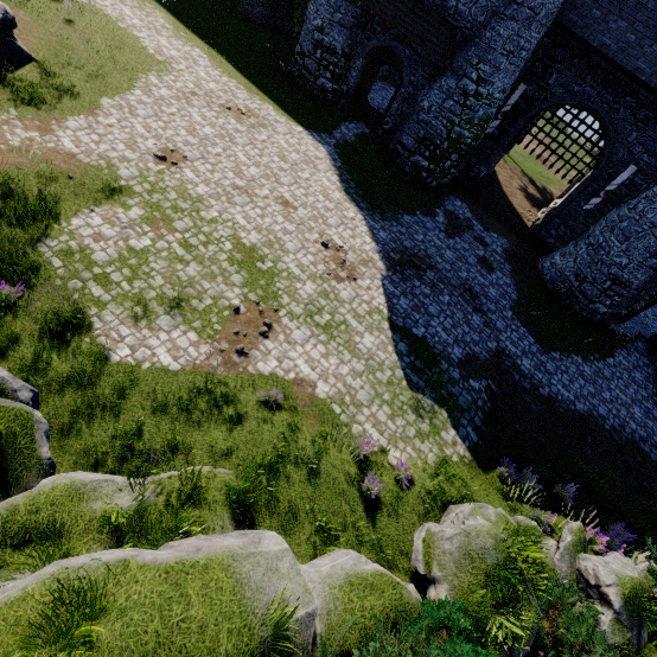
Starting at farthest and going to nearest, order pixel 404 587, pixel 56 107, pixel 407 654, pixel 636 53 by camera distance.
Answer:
pixel 636 53 > pixel 56 107 > pixel 404 587 > pixel 407 654

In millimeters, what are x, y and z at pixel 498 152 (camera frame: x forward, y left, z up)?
(22294, -10108, 10480)

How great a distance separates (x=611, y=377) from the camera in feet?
59.8

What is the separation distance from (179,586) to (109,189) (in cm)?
1205

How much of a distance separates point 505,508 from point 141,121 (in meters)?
18.9

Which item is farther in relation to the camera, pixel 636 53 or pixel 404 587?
pixel 636 53

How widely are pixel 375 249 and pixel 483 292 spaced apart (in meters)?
5.96

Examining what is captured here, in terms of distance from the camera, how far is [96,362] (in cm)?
933

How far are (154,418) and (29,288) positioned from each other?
478 cm

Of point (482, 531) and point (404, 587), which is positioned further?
point (482, 531)

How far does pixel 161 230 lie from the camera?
12.3 metres

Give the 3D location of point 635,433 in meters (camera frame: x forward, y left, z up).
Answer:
(16.57, -13.26, -4.52)

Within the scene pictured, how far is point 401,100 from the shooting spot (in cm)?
2080

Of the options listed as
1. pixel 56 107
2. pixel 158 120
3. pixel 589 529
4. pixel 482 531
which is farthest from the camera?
pixel 158 120

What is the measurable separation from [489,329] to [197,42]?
21160 mm

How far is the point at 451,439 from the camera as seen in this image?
12.2 m

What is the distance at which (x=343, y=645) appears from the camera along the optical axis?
6226mm

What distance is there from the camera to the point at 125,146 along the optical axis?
1368 cm

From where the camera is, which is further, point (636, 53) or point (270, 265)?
point (636, 53)

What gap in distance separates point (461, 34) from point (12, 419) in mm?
22648

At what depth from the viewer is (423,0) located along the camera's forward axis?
17.9 meters

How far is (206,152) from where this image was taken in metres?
15.3

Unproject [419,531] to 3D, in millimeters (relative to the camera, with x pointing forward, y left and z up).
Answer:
(8573, -2020, -4514)
